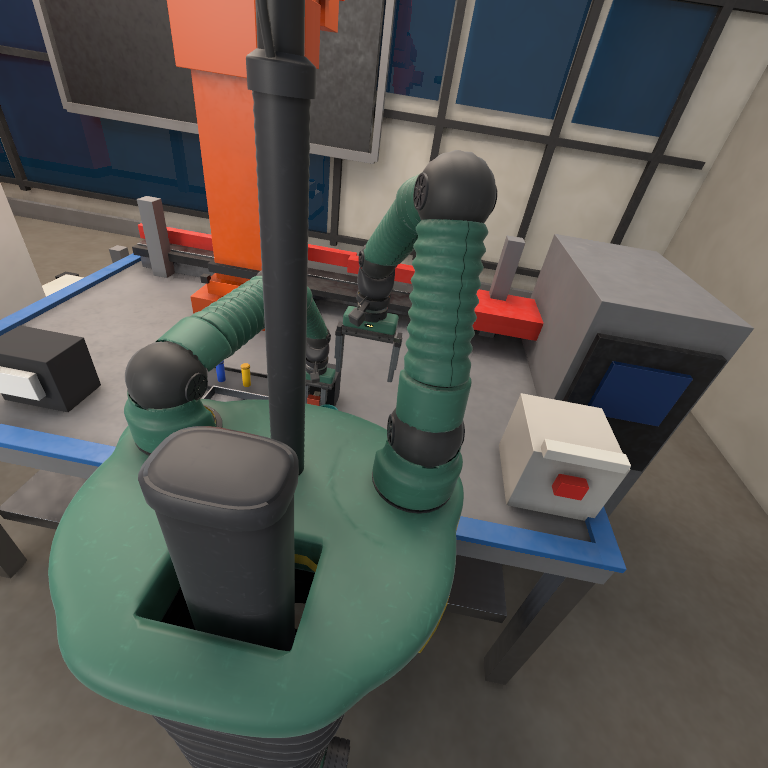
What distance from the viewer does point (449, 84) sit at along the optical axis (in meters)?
3.393

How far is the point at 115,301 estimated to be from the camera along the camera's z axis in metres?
1.728

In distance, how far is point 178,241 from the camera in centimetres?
197.0

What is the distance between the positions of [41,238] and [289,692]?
5.501m

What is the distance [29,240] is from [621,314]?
5422mm

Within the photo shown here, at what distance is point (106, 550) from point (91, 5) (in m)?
4.823

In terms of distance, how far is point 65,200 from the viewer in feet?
14.848

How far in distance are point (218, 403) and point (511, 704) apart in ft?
5.213

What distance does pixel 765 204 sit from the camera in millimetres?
2877

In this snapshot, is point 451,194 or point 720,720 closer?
point 451,194

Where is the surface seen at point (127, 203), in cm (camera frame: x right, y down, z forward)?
(-278.4, -195.9, 437.9)

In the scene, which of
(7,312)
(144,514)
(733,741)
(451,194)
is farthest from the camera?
(7,312)

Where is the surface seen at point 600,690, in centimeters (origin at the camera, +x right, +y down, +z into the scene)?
(84.5, 119.7, 157.5)

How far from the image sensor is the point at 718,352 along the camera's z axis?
122.1 centimetres

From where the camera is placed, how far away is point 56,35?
3.475m

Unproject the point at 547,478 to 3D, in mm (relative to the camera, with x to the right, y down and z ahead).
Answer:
(424, 245, 1046)

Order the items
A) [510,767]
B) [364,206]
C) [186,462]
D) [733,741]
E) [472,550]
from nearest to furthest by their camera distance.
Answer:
[186,462] → [472,550] → [510,767] → [733,741] → [364,206]

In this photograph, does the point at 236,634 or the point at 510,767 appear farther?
the point at 510,767

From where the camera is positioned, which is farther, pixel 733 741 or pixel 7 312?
pixel 7 312

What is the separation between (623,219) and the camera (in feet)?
12.499

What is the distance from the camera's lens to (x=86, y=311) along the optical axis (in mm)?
1637

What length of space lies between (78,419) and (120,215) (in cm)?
442.6

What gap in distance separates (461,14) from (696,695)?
4.429m
